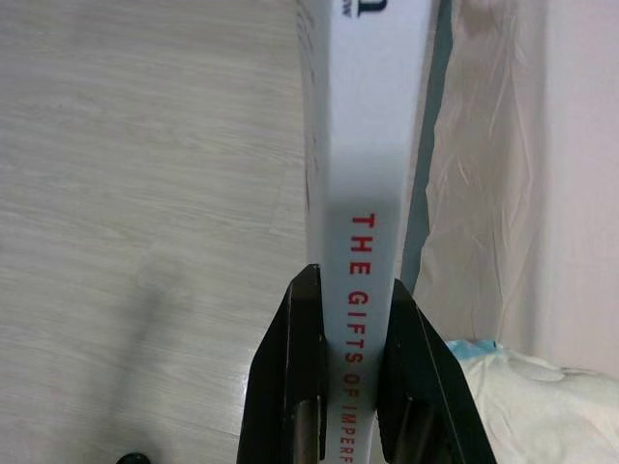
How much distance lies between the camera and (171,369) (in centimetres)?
73.9

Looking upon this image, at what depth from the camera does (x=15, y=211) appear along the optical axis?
864 mm

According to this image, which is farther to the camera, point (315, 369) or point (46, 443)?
point (46, 443)

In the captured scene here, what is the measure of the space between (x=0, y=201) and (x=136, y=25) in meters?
0.542

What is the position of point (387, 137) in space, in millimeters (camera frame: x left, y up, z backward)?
(-11, 13, -56)

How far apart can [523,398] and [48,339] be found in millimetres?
834

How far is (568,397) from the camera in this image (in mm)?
278

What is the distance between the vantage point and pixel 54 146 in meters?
0.905

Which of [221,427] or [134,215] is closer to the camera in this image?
[221,427]

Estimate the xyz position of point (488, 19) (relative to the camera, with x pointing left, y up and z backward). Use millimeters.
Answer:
(-222, 261, -481)

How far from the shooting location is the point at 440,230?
49.5 cm

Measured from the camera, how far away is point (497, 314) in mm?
333

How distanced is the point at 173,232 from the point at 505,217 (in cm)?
67.0

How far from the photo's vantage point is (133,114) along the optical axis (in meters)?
0.923

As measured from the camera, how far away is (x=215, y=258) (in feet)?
2.657

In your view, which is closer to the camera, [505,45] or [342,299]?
[342,299]

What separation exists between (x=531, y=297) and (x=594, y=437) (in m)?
0.100
